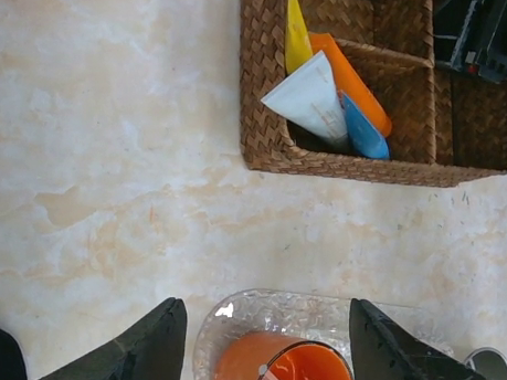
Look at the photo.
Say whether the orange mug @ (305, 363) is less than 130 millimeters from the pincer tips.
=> No
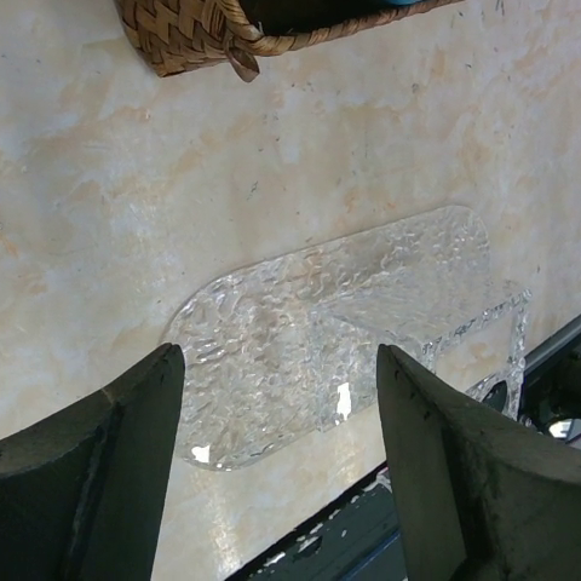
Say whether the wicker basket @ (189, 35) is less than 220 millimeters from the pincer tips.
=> Yes
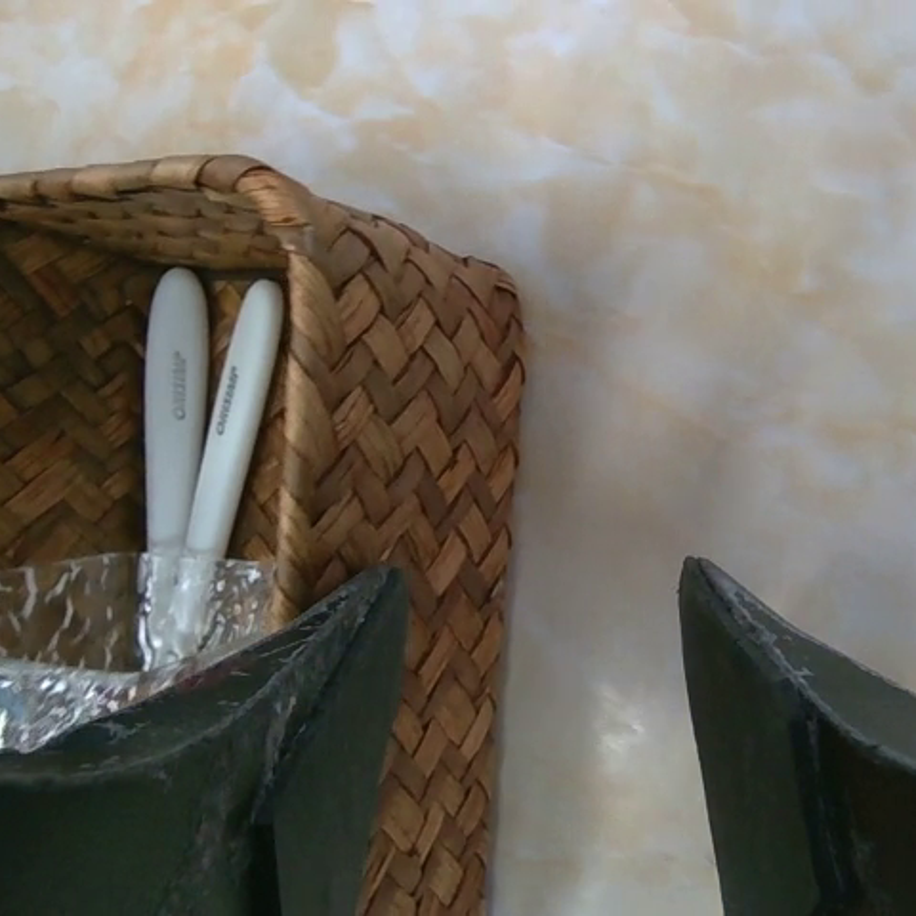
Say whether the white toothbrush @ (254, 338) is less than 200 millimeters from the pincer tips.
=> Yes
